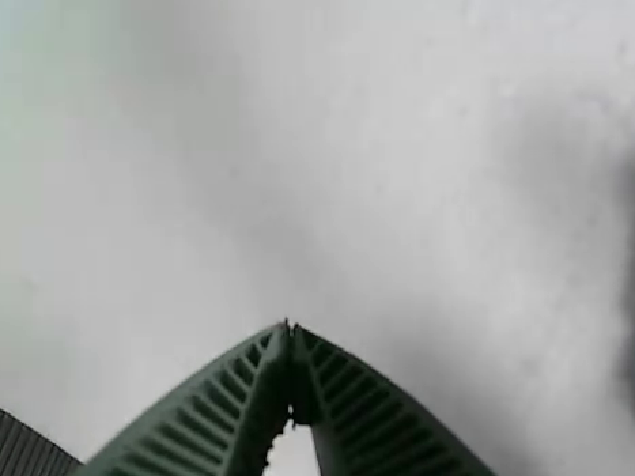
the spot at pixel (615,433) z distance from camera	27 centimeters.
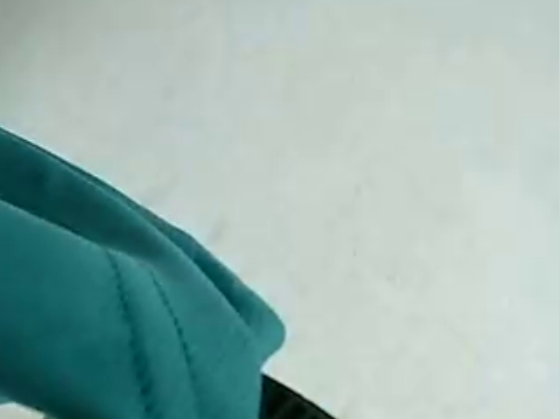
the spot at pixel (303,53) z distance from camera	26 centimeters.
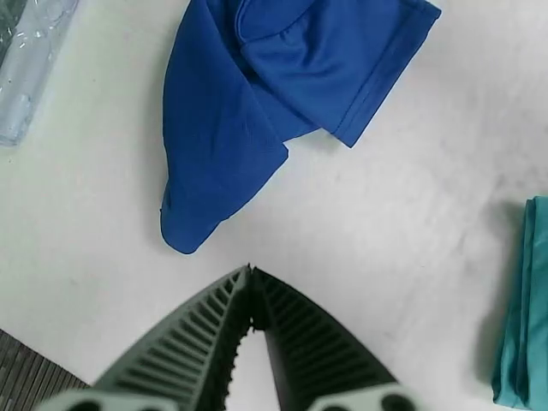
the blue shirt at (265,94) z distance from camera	25 centimeters.
